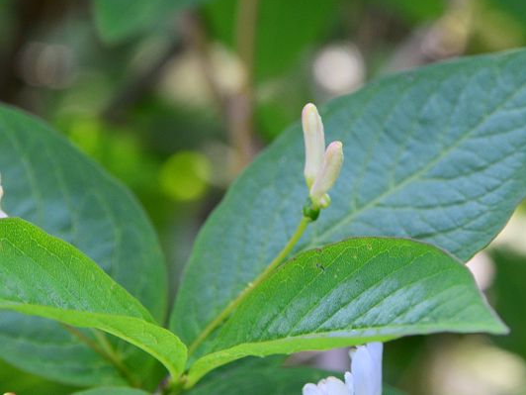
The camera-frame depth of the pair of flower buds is 18.0 cm.
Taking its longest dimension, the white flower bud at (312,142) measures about 1.0 cm.
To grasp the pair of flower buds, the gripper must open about 0.5 cm.
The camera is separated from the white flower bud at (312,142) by 17.8 cm.
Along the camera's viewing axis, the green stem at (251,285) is 18.2 cm out.
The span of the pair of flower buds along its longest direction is 1.4 cm.
